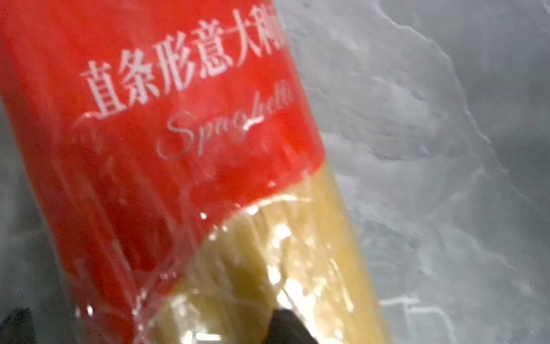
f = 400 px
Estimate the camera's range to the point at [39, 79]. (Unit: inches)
~2.6in
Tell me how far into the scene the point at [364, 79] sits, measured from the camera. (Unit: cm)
~16.6cm
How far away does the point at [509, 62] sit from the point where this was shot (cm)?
~23.6cm
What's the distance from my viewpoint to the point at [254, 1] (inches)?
~3.9in
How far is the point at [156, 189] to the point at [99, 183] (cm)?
~1.2cm
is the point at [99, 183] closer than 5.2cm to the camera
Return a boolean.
false
